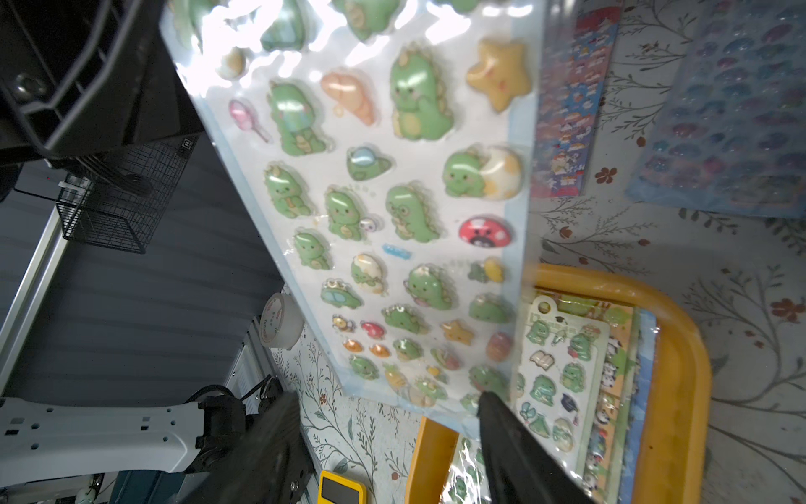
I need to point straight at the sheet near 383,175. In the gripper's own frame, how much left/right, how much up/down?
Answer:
0.003 m to the left, 0.070 m up
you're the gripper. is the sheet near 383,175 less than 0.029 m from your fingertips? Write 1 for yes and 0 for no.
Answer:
0
